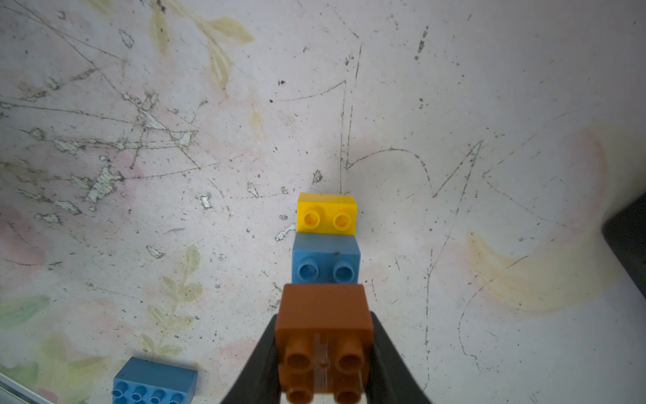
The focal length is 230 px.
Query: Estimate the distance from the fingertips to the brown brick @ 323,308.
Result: 0.022 m
